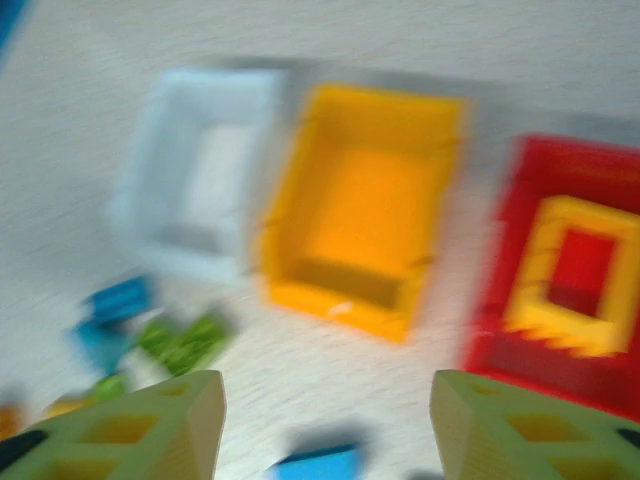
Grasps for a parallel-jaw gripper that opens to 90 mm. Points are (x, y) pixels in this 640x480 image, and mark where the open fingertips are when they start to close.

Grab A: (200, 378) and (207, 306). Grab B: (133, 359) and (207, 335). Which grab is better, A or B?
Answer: A

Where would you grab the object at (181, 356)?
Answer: [[160, 377], [221, 307]]

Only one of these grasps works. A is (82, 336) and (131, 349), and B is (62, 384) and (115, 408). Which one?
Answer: A

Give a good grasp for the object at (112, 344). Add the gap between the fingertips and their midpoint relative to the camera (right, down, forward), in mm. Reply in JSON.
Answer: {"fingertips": [[108, 410], [133, 362]], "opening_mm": 47, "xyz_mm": [-187, 133, 362]}

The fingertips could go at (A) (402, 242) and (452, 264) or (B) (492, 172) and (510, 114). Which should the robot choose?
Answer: A

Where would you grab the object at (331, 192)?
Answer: [[408, 222], [456, 233]]

